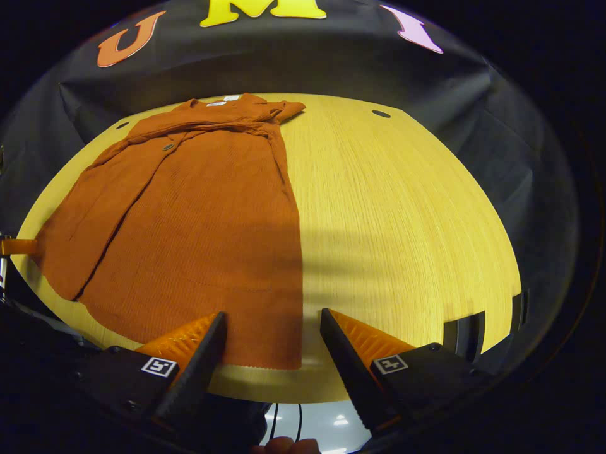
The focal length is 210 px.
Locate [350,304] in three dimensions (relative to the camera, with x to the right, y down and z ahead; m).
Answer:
(0.042, 0.073, 0.157)

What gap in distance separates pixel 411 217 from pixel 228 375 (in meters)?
0.26

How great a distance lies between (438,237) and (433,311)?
102 millimetres

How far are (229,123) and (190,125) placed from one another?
0.269 ft

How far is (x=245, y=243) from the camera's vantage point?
0.597 ft

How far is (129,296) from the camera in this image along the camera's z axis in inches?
4.96

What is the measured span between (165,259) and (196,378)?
0.450 feet

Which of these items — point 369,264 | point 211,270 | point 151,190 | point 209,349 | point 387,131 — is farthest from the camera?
point 387,131

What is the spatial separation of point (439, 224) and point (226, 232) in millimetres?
257

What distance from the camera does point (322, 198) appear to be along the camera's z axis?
0.23 meters

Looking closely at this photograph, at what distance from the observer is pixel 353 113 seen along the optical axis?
17.58 inches

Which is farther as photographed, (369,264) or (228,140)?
(228,140)

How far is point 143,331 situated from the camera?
0.361 feet

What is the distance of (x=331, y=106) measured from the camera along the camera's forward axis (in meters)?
0.47

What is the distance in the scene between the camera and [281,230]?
0.20 meters

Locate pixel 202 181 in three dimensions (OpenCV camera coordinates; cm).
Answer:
(-12.5, -6.8, 22.9)

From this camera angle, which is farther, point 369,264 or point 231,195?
point 231,195

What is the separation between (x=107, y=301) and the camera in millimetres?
114

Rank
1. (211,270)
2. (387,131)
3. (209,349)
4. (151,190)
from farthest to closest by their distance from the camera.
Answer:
(387,131)
(151,190)
(211,270)
(209,349)

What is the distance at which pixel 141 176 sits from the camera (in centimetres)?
22.3

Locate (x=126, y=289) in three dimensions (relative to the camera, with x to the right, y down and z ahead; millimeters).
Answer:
(-166, 68, 129)

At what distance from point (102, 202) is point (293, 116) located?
420 mm

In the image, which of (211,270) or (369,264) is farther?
(369,264)
